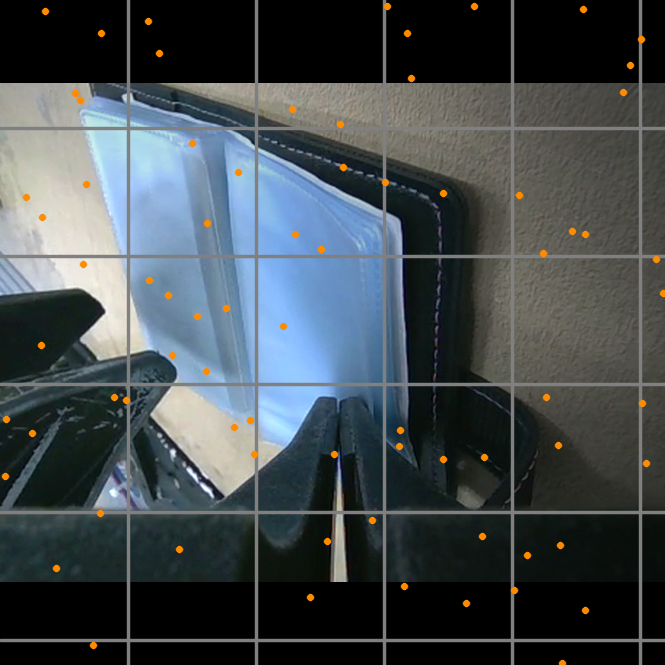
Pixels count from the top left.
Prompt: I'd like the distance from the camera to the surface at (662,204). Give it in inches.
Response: 2.9

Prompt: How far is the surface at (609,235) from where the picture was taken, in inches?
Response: 3.2

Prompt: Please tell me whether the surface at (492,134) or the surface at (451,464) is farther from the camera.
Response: surface at (451,464)

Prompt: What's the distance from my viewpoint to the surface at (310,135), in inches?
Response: 4.7

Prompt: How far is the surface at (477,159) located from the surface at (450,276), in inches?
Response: 0.8

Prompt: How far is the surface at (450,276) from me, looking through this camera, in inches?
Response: 3.9

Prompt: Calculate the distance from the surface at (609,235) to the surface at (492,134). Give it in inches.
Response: 0.9

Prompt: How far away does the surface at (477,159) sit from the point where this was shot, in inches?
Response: 3.7

